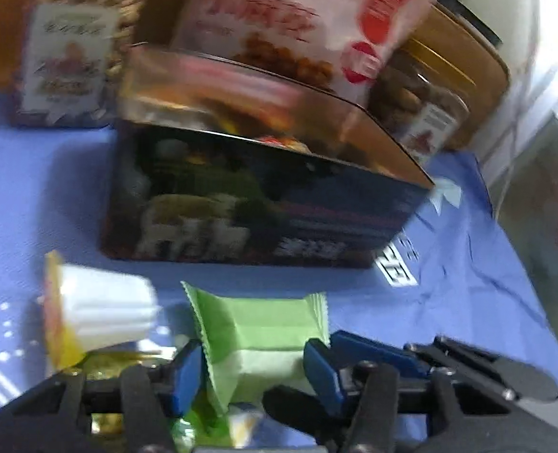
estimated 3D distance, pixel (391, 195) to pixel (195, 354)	154 mm
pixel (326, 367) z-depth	106 mm
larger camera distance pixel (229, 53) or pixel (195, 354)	Pixel (229, 53)
